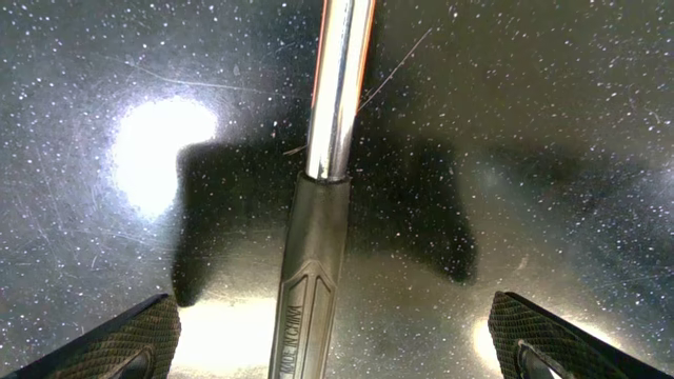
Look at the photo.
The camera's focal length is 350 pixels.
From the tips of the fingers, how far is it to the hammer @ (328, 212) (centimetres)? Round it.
3 centimetres
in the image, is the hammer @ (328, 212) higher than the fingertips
yes
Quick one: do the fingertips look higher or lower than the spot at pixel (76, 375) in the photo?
higher
